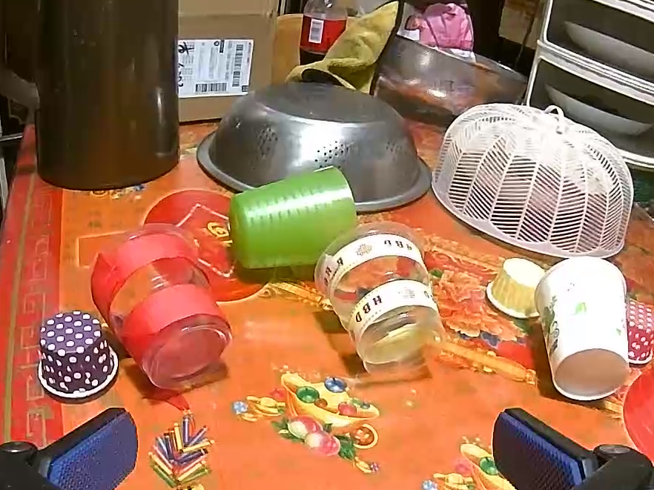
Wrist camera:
Input: For someone facing the lens head-on, which arm, right or left, would have to reach across their body to touch the white paper cup near 583,291?
Output: right
Input: Pushing it toward the image centre, which direction does the white paper cup near 583,291 go: right or left?
Output: left
